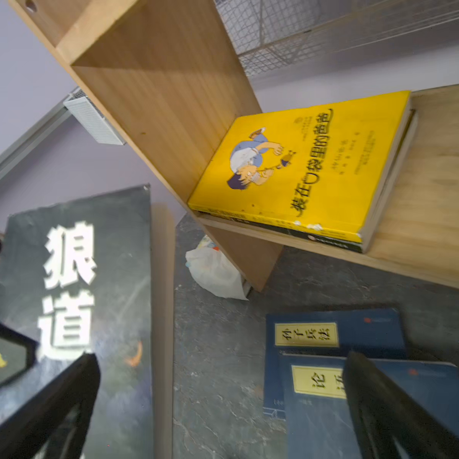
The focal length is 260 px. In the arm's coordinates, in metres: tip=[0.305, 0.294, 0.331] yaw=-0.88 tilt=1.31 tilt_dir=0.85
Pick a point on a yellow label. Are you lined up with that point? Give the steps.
Yellow label: pixel (314, 335)
Going straight down, the gripper lands at: (368, 457)
Gap right in the image ≈ -0.020 m
Gap up in the image ≈ 0.126 m
Image right, in the arm's axes = (cos(yaw), sin(yaw)) = (cos(-0.88), sin(-0.88)) = (0.637, -0.771)
Image up, in the arm's axes = (-sin(yaw), cos(yaw)) = (0.771, 0.637)
Move = gap right * image right + gap up * image up = -0.020 * (0.637, -0.771) + 0.126 * (0.771, 0.637) = (0.084, 0.096) m
New position = tip + move = (0.305, 0.294) + (0.084, 0.096) = (0.389, 0.390) m
Distance to move = sqrt(0.084^2 + 0.096^2) = 0.128 m
Lined up (within 0.02 m)? 0.128 >= 0.02, so no
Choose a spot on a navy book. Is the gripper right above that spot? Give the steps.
Navy book: pixel (363, 330)
Going straight down, the gripper lands at: (368, 457)
Gap right in the image ≈ 0.043 m
Gap up in the image ≈ 0.118 m
Image right, in the arm's axes = (cos(yaw), sin(yaw)) = (cos(-0.88), sin(-0.88)) = (0.637, -0.771)
Image up, in the arm's axes = (-sin(yaw), cos(yaw)) = (0.771, 0.637)
Move = gap right * image right + gap up * image up = 0.043 * (0.637, -0.771) + 0.118 * (0.771, 0.637) = (0.118, 0.042) m
New position = tip + move = (0.305, 0.294) + (0.118, 0.042) = (0.423, 0.336) m
Distance to move = sqrt(0.118^2 + 0.042^2) = 0.125 m
Lined up (within 0.02 m)? 0.125 >= 0.02, so no
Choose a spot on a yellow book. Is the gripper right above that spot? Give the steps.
Yellow book: pixel (301, 171)
Going straight down, the gripper lands at: (368, 457)
Gap right in the image ≈ 0.049 m (as if seen from straight overhead; perspective puts the point's pixel left of the landing spot)
Gap up in the image ≈ 0.177 m
Image right, in the arm's axes = (cos(yaw), sin(yaw)) = (cos(-0.88), sin(-0.88)) = (0.637, -0.771)
Image up, in the arm's axes = (-sin(yaw), cos(yaw)) = (0.771, 0.637)
Move = gap right * image right + gap up * image up = 0.049 * (0.637, -0.771) + 0.177 * (0.771, 0.637) = (0.168, 0.075) m
New position = tip + move = (0.305, 0.294) + (0.168, 0.075) = (0.473, 0.369) m
Distance to move = sqrt(0.168^2 + 0.075^2) = 0.184 m
Lined up (within 0.02 m)? 0.184 >= 0.02, so no
